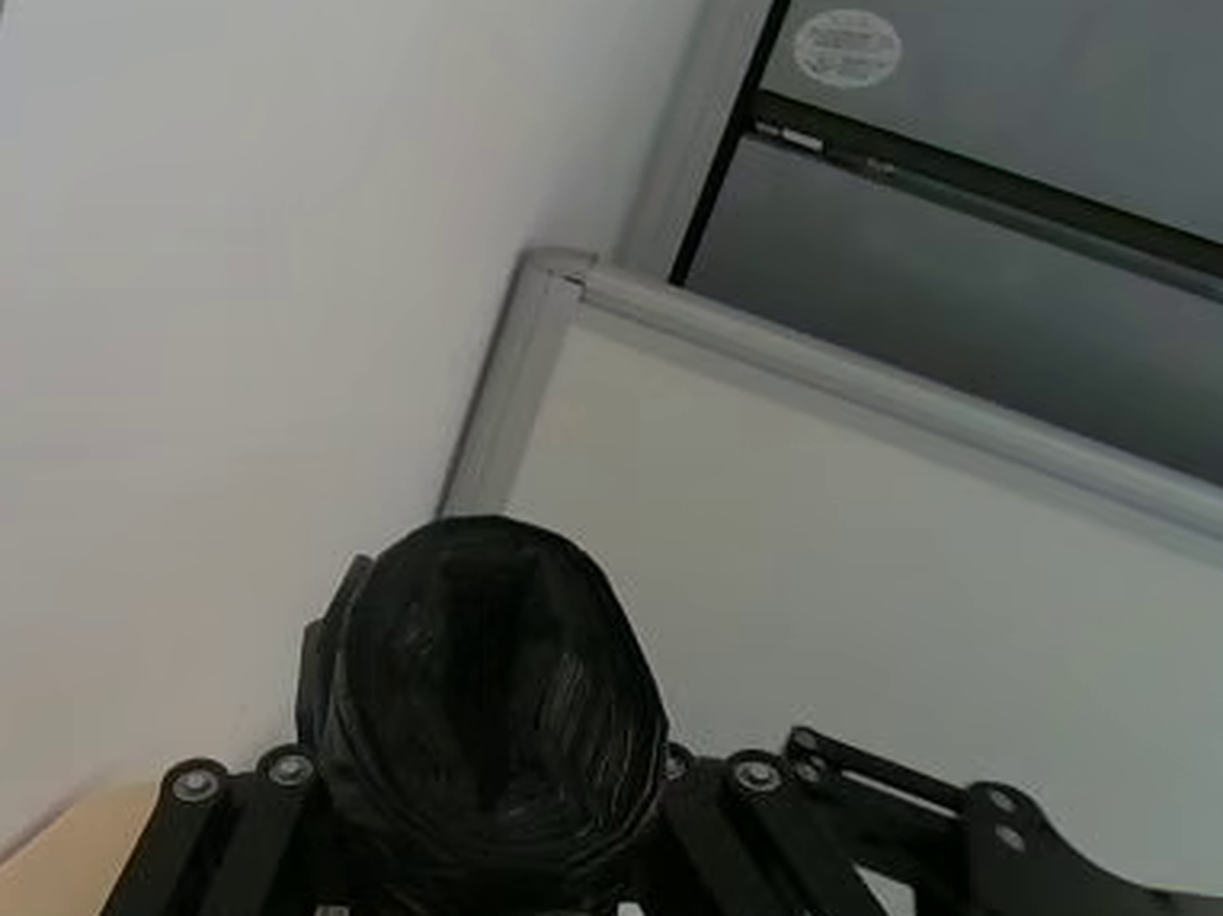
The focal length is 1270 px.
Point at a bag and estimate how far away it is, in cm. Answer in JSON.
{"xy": [494, 693], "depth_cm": 15.3}
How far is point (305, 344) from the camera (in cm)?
45.3
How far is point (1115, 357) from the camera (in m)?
1.044
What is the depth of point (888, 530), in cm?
73.7
